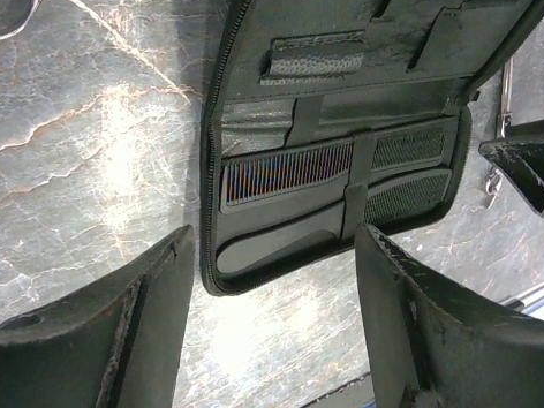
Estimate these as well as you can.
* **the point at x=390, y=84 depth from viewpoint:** 26 centimeters
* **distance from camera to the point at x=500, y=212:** 48 centimeters
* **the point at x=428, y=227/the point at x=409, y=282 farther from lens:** The point at x=428, y=227
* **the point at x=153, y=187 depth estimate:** 22 centimeters
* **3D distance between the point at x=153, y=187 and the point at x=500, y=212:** 39 centimeters
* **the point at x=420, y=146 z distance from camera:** 31 centimeters
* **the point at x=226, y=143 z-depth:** 23 centimeters
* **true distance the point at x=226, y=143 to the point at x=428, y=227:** 24 centimeters
